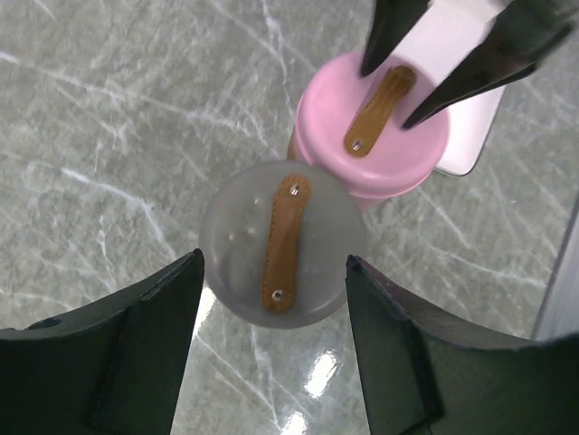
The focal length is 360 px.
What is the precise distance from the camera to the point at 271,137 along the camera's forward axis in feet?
1.31

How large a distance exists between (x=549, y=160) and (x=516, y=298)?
18.1 centimetres

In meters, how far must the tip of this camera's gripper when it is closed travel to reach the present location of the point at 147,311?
0.06

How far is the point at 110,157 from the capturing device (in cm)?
37.5

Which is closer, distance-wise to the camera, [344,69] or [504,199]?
[344,69]

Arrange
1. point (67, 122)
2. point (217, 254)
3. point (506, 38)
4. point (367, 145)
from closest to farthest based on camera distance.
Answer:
1. point (506, 38)
2. point (217, 254)
3. point (367, 145)
4. point (67, 122)

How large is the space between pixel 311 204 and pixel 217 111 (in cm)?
23.1

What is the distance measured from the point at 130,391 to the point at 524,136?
0.51 meters

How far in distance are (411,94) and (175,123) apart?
0.841 ft

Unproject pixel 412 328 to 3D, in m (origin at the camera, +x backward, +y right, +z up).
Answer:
(-0.077, 0.027, -0.024)

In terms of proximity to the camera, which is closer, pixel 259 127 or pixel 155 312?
pixel 155 312

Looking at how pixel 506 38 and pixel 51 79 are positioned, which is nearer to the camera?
pixel 506 38

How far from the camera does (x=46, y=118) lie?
375 millimetres

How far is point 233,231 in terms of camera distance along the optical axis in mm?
213

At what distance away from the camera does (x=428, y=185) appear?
412mm

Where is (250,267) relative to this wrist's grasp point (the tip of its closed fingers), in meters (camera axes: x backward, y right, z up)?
(-0.059, -0.017, -0.011)

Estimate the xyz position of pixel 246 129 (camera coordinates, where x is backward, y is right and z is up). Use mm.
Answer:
(-399, -47, 102)

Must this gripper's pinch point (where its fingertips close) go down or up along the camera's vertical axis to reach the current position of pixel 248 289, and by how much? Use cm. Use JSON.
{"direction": "down", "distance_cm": 2.3}

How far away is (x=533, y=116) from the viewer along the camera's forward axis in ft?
1.47

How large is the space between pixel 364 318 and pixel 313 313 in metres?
0.10

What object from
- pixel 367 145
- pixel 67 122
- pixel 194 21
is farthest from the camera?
pixel 194 21

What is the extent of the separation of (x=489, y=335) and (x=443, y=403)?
18mm

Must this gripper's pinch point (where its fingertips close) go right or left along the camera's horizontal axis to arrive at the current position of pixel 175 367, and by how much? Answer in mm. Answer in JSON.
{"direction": "left", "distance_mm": 32}

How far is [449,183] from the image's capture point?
0.42 m

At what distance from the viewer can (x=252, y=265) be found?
209 mm

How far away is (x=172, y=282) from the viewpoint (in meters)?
0.11

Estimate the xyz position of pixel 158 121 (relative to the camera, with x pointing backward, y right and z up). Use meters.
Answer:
(-0.389, -0.143, 0.108)
